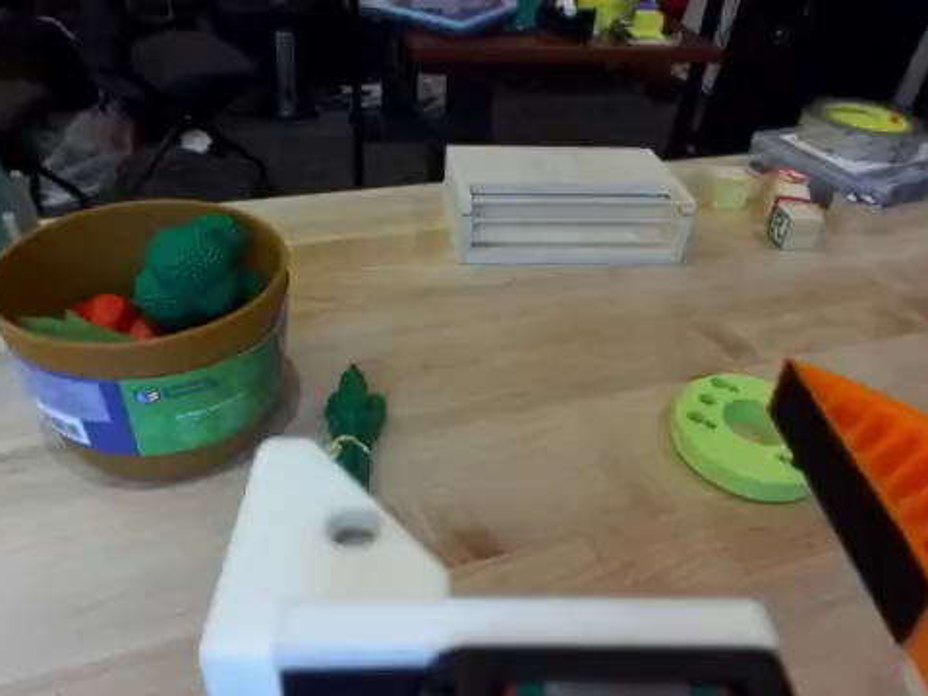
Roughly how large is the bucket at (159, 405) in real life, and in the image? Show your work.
Physical size ≈ 15.4 cm
Edge pixels: (136, 202), (136, 478)
Apparent size = 478 - 202 = 276 px
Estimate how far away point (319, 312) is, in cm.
49.3
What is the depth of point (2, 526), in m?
0.34
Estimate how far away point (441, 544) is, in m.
0.34
